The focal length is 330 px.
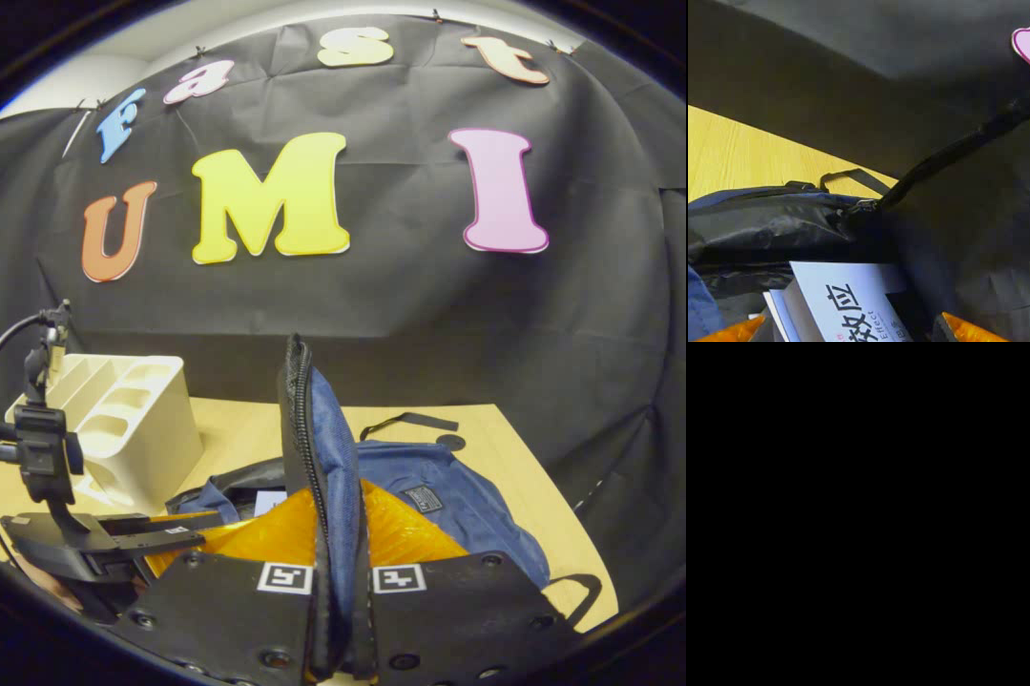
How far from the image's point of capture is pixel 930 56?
474 mm

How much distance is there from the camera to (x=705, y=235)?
0.183m

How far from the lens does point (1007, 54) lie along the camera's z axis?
0.481 meters

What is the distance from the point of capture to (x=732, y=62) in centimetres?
41.6

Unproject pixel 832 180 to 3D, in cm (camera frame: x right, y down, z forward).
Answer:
(-4.0, 1.5, 48.1)

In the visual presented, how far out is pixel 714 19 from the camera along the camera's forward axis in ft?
1.215

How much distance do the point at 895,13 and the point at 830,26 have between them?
0.100 metres

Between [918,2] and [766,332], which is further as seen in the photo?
[918,2]

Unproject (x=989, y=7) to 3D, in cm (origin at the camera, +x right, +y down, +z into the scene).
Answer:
(21.2, -31.0, 43.8)

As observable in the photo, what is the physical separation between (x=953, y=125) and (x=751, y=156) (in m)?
0.343

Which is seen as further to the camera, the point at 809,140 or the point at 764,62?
the point at 809,140

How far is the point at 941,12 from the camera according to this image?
1.430 ft

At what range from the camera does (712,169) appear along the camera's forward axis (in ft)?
1.097

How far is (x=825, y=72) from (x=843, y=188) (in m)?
0.201

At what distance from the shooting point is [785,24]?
40.4cm

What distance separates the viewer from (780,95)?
0.467m

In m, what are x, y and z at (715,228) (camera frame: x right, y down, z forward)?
(-0.092, 0.040, 0.188)

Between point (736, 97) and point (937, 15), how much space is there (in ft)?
1.110

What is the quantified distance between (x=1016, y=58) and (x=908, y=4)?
0.709 ft

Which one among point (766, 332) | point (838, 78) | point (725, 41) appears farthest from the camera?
point (838, 78)

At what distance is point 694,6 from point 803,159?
31.3 centimetres

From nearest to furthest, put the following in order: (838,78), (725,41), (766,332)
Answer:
(766,332), (725,41), (838,78)
